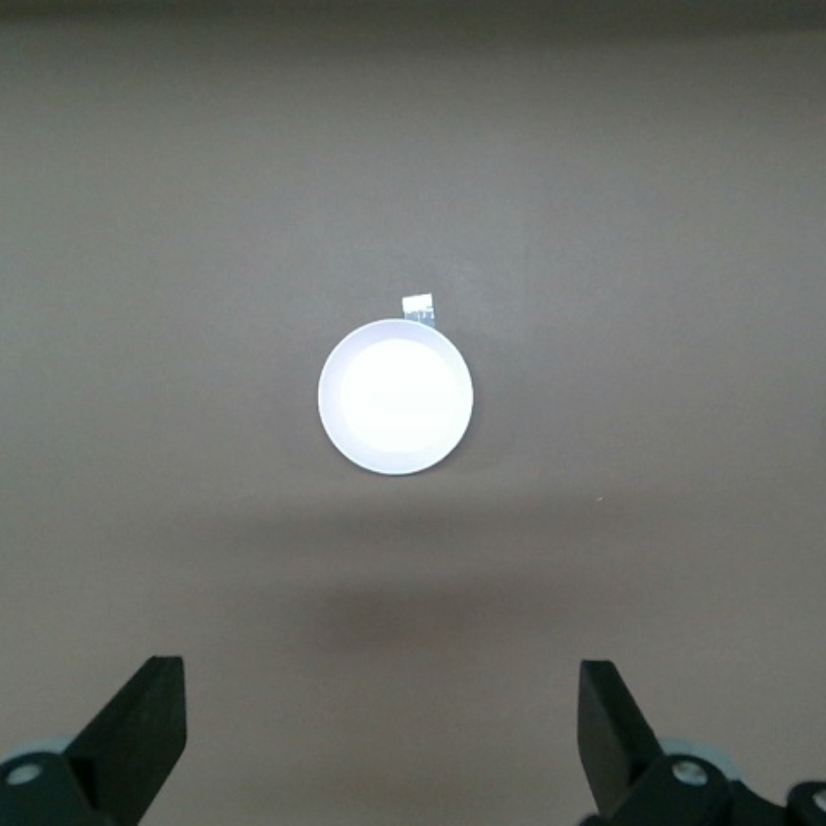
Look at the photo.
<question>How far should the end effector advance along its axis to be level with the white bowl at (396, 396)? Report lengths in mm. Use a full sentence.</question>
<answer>In the gripper's forward direction, the gap from the tips to the white bowl at (396, 396) measures 396 millimetres.</answer>
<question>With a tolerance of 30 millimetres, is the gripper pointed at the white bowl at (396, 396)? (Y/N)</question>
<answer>N</answer>
